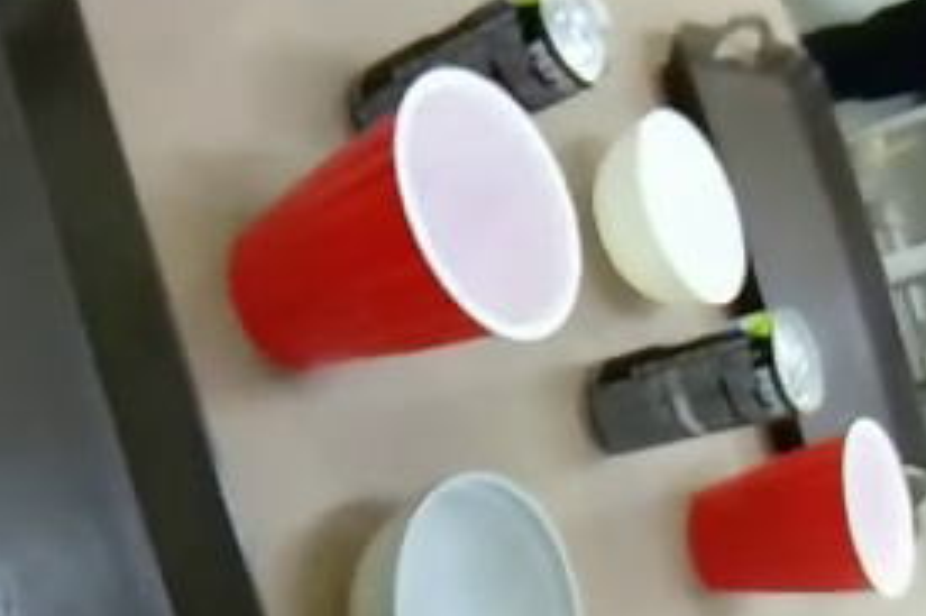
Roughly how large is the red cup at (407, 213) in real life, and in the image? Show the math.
Actual span ≈ 12.3 cm
Opposite edges: (240, 235), (567, 193)
Apparent span = √((567 − 240)² + (235 − 193)²) = 330 px
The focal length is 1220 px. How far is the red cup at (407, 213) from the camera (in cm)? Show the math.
Depth = focal length × actual span / apparent span = 1220 × 12.3 / 330 = 45.5 cm
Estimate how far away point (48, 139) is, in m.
0.398
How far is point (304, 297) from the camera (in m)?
0.431
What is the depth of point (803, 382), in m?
0.559
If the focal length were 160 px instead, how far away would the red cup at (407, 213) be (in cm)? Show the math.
Depth = focal length × actual span / apparent span = 160 × 12.3 / 330 = 6.0 cm
